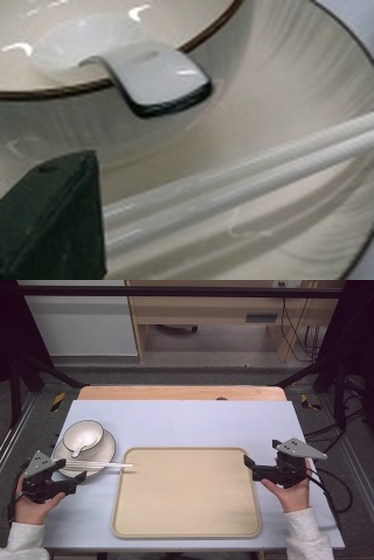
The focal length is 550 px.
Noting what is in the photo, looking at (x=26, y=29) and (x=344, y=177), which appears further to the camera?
(x=26, y=29)

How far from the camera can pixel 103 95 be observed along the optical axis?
13.5 centimetres

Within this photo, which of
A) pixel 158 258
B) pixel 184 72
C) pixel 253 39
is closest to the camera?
pixel 184 72

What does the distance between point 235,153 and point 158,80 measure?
9.1 centimetres

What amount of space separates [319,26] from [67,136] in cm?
11.3

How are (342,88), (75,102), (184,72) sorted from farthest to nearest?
(342,88) → (75,102) → (184,72)

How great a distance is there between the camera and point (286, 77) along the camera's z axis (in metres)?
0.218

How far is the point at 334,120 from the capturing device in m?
0.198

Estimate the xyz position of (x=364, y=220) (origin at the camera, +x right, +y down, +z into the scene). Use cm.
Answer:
(5.2, 2.3, 15.5)

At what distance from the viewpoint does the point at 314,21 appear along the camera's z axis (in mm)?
213

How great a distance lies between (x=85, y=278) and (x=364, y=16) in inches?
8.11

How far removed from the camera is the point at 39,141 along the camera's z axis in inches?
5.82

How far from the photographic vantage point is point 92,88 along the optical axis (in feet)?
0.440

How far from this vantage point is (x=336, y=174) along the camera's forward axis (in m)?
0.185

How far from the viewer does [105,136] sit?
14.8cm

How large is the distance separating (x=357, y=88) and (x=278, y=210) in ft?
0.173

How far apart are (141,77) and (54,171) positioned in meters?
0.033

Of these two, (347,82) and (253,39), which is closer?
(347,82)

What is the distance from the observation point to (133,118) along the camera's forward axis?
0.470 ft

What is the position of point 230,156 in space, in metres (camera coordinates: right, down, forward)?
(0.016, 0.006, 0.200)

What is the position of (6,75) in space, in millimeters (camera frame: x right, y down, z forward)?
(-62, -23, 198)

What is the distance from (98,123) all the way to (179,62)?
0.035 meters
